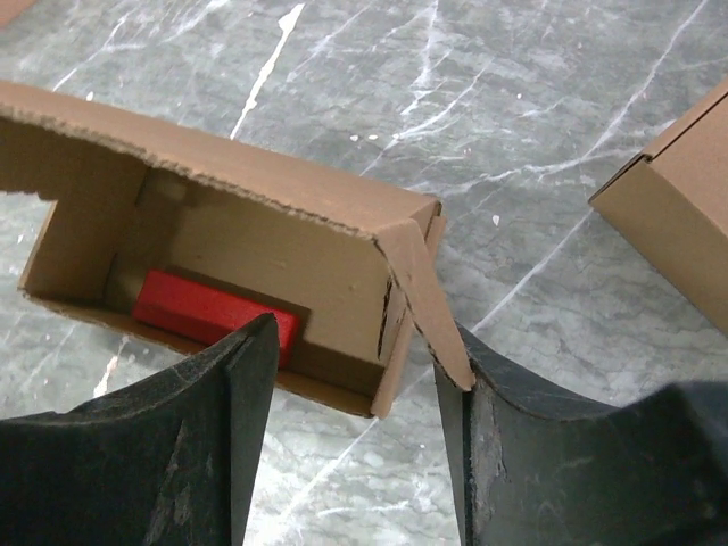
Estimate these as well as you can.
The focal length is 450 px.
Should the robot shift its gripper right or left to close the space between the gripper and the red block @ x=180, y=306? left
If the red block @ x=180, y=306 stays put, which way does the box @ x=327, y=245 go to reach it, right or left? left
